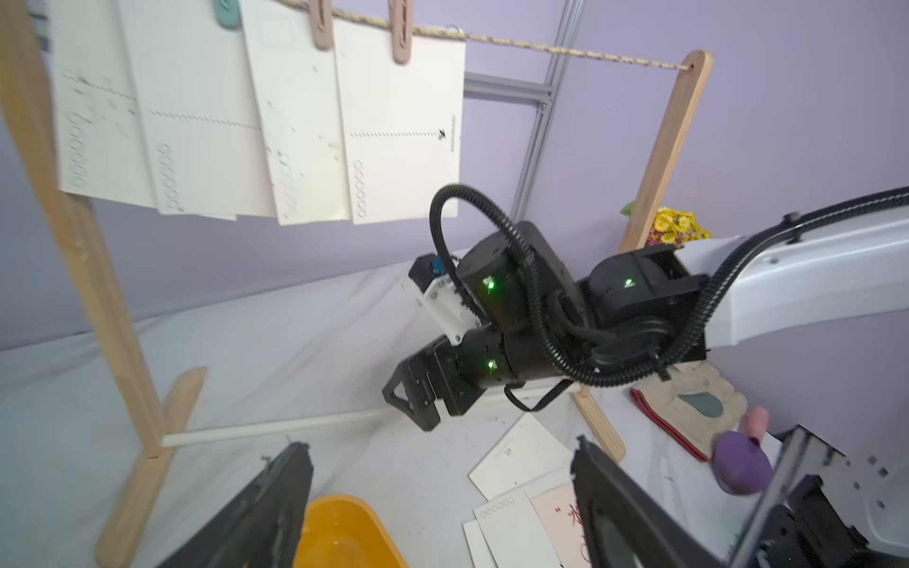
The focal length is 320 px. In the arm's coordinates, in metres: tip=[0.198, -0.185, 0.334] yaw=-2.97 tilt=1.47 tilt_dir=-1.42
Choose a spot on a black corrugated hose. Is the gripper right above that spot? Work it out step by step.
Black corrugated hose: at (626, 377)
Where the gripper would land: below the image
Offset right in the image ≈ 0.130 m
Offset up in the image ≈ 0.093 m
Image right, in the arm's axes = (cos(yaw), sin(yaw)) = (cos(-2.97), sin(-2.97)) = (-0.985, -0.171)
Image up, in the arm's axes = (-sin(yaw), cos(yaw)) = (0.171, -0.985)
Move = offset right × image right + offset up × image up = 0.130 × (-0.985, -0.171) + 0.093 × (0.171, -0.985) = (-0.112, -0.114) m
Target = tip + move = (0.198, -0.185) + (-0.112, -0.114) = (0.086, -0.299) m
Length of the move = √((-0.112)² + (-0.114)²) = 0.160 m
Lined up (within 0.02 m)? 0.160 ≥ 0.02, so no
